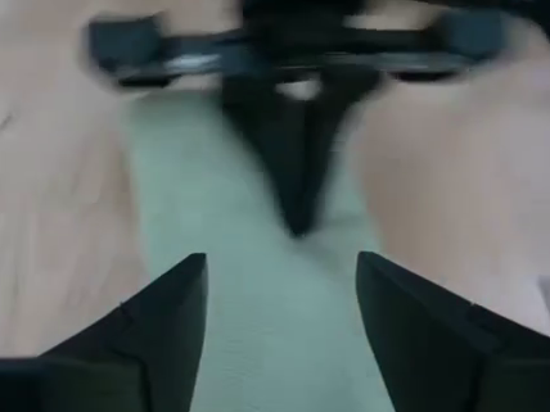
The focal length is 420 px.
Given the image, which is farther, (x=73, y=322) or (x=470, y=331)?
(x=73, y=322)

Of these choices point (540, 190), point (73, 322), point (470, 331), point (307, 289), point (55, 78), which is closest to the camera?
point (470, 331)

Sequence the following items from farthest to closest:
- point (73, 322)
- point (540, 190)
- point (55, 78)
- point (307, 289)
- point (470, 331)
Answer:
point (540, 190) → point (55, 78) → point (307, 289) → point (73, 322) → point (470, 331)

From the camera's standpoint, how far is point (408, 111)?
27.6cm

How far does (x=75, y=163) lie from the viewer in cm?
20.7

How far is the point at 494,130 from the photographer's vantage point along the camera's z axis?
28.3 centimetres

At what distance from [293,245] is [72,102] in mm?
148

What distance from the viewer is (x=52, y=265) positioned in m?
0.179

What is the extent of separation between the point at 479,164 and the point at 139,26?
0.211 m

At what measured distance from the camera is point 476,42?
17.3 centimetres

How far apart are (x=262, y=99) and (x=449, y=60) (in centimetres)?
8.0

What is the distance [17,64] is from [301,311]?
0.213 m

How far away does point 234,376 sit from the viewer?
17.1 centimetres

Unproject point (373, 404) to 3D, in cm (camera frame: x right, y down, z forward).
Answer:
(4.0, 8.3, 17.6)

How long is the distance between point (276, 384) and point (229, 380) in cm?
2.0

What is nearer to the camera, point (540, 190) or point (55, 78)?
point (55, 78)

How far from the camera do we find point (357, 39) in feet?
0.574

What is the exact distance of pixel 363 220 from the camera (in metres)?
0.225

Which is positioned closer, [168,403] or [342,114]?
[168,403]

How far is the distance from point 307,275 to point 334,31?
4.32 inches

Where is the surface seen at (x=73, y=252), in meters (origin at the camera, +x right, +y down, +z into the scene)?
(-0.092, 0.021, 0.183)

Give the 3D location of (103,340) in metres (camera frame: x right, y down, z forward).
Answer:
(-0.026, 0.020, 0.061)

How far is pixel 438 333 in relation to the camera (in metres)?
0.071
